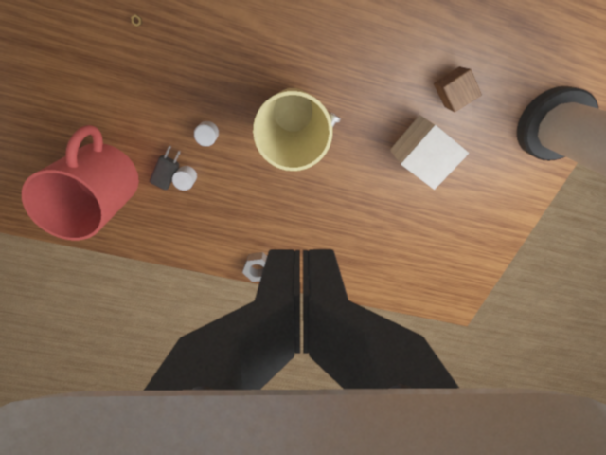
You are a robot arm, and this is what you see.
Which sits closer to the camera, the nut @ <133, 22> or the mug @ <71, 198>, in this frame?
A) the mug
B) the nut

B

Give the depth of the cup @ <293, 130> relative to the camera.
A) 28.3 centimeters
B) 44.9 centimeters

B

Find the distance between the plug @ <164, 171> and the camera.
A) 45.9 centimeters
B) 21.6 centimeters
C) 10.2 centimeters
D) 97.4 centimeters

A

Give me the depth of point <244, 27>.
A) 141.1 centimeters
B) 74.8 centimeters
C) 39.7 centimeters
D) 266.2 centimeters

C

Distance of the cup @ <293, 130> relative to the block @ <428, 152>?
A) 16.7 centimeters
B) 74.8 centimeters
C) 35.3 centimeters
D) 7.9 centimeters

A

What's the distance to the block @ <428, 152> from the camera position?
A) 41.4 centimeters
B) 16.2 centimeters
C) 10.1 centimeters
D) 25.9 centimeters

A

